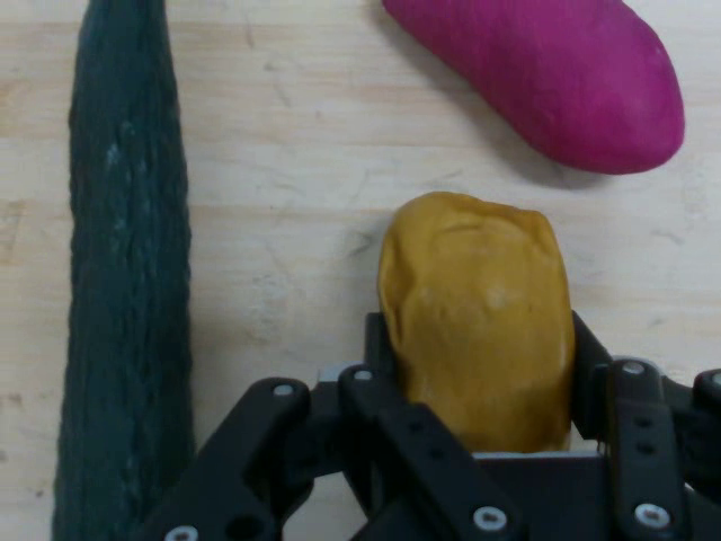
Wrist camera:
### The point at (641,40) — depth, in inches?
It's about 7.0 inches away.

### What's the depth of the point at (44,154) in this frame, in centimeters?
Around 22.3 centimeters.

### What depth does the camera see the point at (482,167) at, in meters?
The depth is 0.212 meters.

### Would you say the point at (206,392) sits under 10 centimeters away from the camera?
Nope.

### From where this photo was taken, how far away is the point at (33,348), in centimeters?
About 21.2 centimeters.

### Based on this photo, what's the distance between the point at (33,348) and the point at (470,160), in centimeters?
Approximately 14.7 centimeters.

